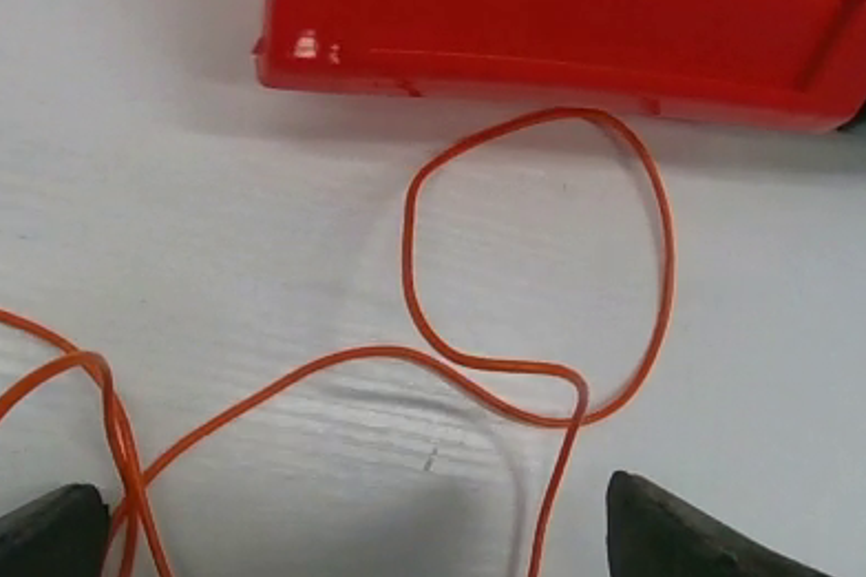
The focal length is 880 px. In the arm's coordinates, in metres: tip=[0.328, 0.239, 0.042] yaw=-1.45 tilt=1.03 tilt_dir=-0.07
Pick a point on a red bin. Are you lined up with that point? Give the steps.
Red bin: pixel (555, 18)
Going straight down, the gripper lands at: (325, 502)
Error right in the image: about 0.030 m
Error up in the image: about 0.080 m
Image right, in the arm's axes = (cos(yaw), sin(yaw)) = (cos(-1.45), sin(-1.45)) = (0.121, -0.993)
Image up, in the arm's axes = (-sin(yaw), cos(yaw)) = (0.993, 0.121)
Move = error right * image right + error up * image up = 0.030 * (0.121, -0.993) + 0.080 * (0.993, 0.121) = (0.083, -0.020) m
New position = tip + move = (0.328, 0.239) + (0.083, -0.020) = (0.411, 0.219) m
Distance to move = sqrt(0.083^2 + (-0.020)^2) = 0.085 m
Lined up (within 0.02 m)? 0.085 >= 0.02, so no
